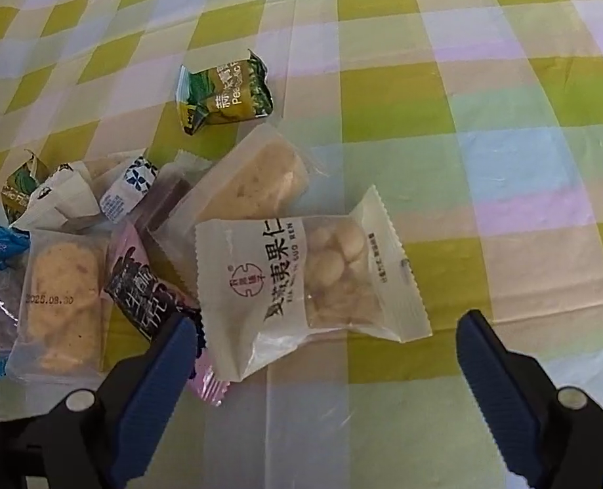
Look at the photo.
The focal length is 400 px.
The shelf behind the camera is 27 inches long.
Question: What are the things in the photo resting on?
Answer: They are on a checked tablecloth.

Question: how far apart pixel [394, 16] and the white nut packet at pixel [310, 284]
I need it in centimetres.
Answer: Roughly 19.6 cm.

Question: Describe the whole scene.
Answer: Several small wrapped snacks lie in a loose pile on the left and in the middle, with a green and yellow one set apart near the top. The largest packet in the middle has a clear window showing round, pale nuts. Two dark gripper fingers reach in from the bottom corners.

Question: Is the camera closer to pixel [394, 16] than to the white nut packet at pixel [310, 284]? Answer yes or no.
Answer: No.

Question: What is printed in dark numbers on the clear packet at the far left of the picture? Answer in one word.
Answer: Date

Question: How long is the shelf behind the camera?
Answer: 27 inches

Question: For this image, determine the depth of pixel [344, 183]. I need it in centimetres.
Answer: Roughly 18.3 cm.

